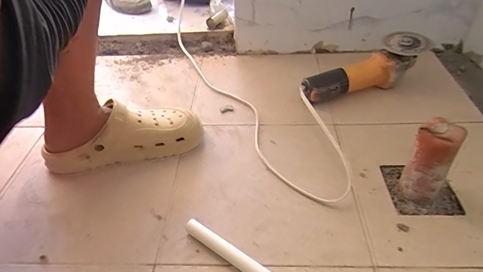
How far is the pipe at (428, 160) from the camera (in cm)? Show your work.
Opposite edges: (448, 120), (409, 200)
Actual size ≈ 13.3 cm
Apparent size = √((448 − 409)² + (200 − 120)²) = 89 px
Focal length ≈ 330 px
Depth = focal length × actual size ÷ apparent size = 330 × 13.3 ÷ 89 = 49.3 cm
